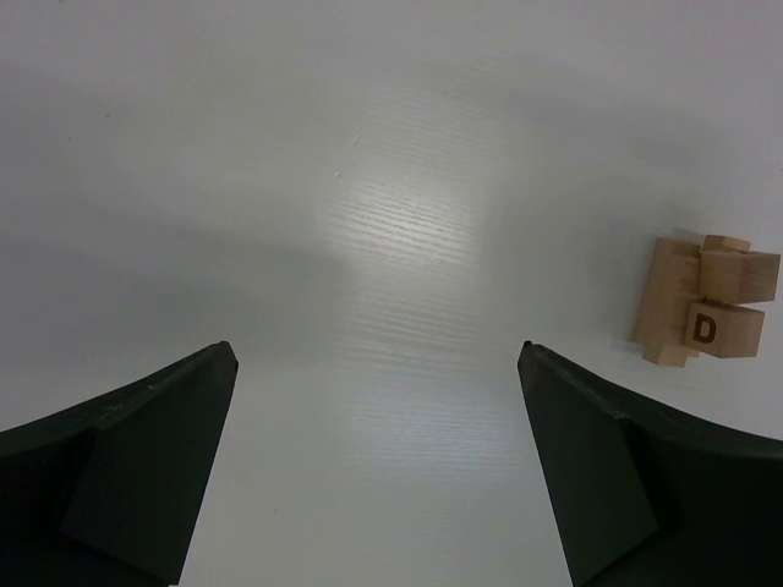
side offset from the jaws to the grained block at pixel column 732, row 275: right: 21.4 centimeters
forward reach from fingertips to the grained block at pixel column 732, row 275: 11.3 centimeters
